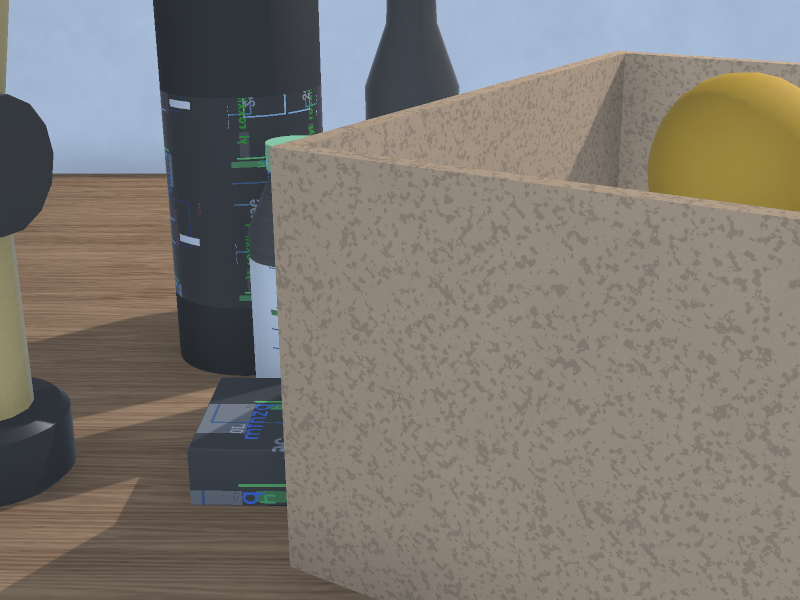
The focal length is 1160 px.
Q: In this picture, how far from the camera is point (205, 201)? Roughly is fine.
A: 62 centimeters.
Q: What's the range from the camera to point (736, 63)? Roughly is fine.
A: 60 centimeters.
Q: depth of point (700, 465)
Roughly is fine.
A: 35 centimeters.
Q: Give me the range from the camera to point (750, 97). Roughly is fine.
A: 49 centimeters.
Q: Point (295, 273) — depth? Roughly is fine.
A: 42 centimeters.
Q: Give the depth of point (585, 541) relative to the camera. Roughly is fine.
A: 38 centimeters.
